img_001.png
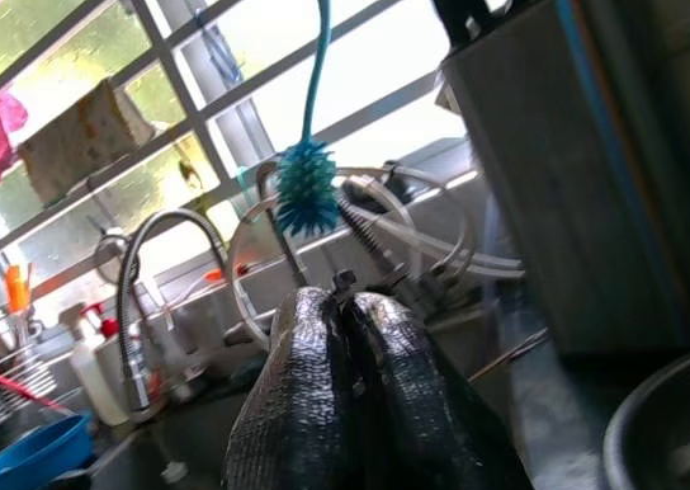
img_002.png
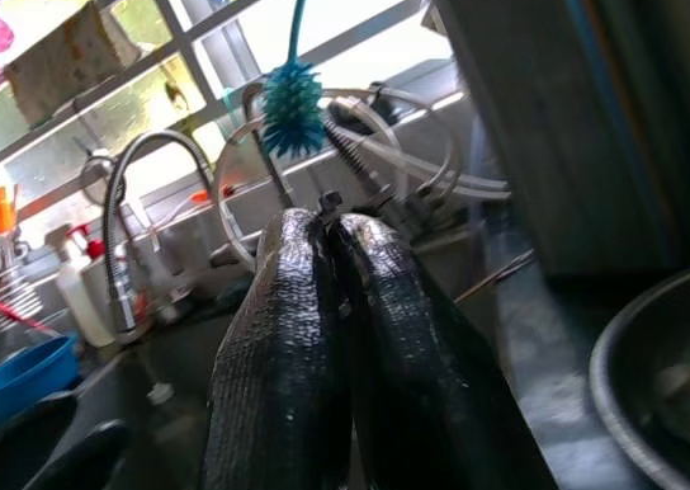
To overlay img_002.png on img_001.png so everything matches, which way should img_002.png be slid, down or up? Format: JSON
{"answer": "down"}
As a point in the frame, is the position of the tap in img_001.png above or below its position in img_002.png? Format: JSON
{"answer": "below"}
